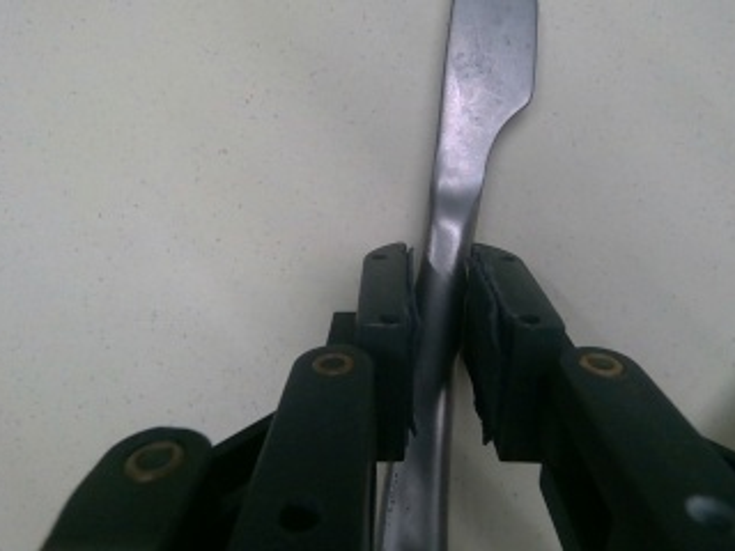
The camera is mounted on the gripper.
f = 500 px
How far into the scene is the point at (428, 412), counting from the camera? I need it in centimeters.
Around 9.0 cm.
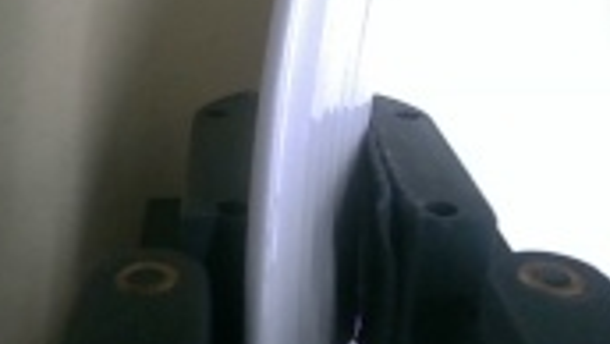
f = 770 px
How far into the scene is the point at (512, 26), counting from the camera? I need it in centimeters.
Around 19.1 cm.
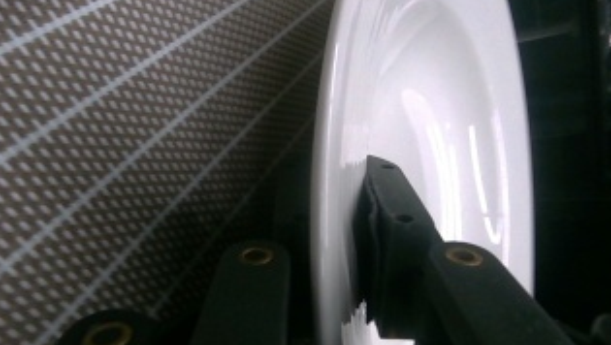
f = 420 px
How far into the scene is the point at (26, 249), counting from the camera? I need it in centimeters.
Around 6.5 cm.
